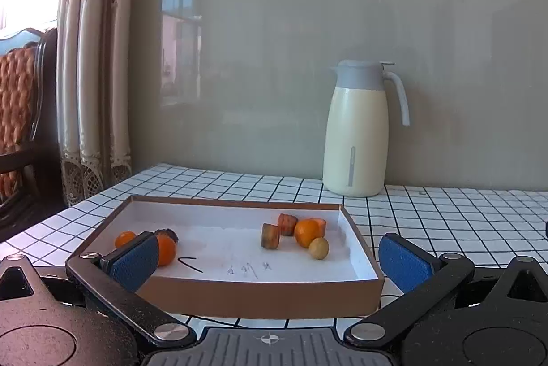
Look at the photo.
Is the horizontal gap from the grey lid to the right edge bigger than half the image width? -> no
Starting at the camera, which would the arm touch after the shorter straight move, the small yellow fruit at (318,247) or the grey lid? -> the small yellow fruit
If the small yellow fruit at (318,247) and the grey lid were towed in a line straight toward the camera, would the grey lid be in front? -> no
